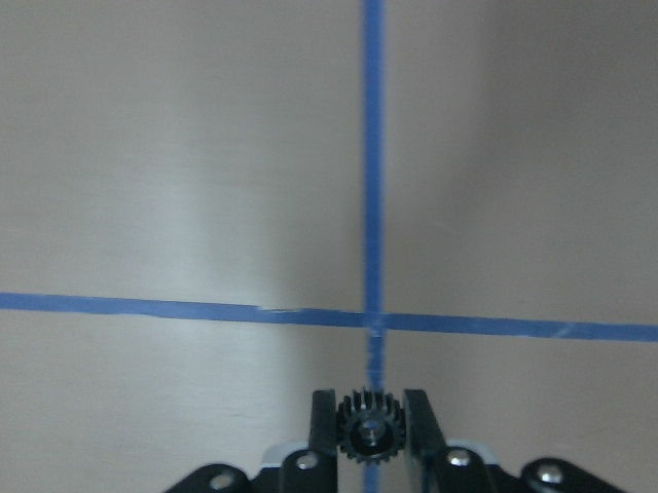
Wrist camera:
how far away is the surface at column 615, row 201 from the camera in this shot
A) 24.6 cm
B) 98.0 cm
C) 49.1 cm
A)
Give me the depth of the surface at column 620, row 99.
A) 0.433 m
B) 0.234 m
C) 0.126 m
B)
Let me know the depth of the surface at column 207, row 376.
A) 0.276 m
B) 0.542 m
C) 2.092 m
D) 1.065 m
A)
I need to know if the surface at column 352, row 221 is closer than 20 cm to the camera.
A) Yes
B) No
B)
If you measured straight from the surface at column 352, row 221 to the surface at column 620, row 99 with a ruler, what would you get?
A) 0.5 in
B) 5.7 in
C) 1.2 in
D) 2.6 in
B)
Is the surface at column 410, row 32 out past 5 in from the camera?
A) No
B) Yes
B)
